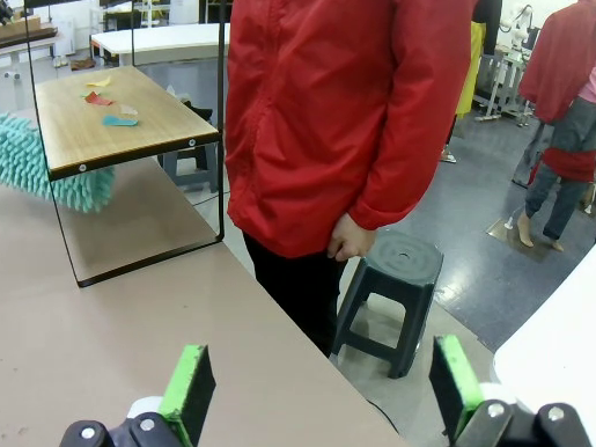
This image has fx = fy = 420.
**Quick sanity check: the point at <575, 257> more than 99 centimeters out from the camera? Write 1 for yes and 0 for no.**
1

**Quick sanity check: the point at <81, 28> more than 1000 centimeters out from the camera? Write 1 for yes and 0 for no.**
0

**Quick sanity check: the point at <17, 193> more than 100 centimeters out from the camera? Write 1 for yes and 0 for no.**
0

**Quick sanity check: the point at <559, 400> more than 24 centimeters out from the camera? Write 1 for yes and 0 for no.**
1

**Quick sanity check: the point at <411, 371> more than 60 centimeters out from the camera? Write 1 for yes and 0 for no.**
1

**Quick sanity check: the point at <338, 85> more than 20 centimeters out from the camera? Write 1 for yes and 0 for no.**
1

